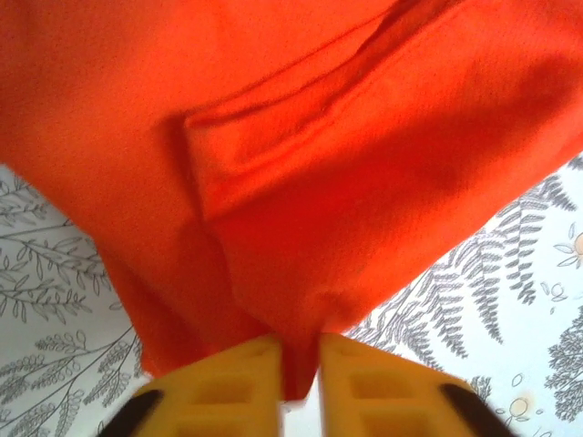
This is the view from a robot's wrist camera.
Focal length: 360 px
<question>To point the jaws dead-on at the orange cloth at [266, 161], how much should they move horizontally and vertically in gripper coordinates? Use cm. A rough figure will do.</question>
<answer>1 to the left, then 4 up</answer>
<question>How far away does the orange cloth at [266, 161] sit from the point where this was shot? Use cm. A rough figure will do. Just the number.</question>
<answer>12</answer>
